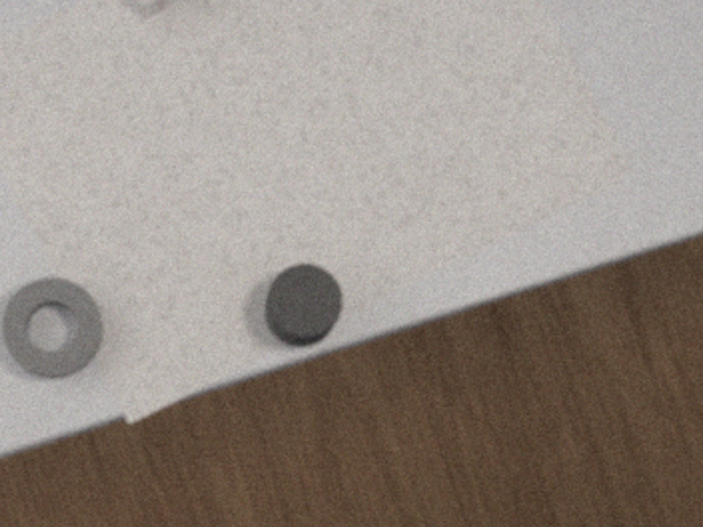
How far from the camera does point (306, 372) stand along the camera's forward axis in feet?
7.38

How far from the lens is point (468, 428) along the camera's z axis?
225.4cm

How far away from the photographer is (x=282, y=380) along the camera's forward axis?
2246 millimetres

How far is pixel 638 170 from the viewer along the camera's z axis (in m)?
1.40

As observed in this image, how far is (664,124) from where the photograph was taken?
55.29 inches

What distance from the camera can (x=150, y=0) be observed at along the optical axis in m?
1.35
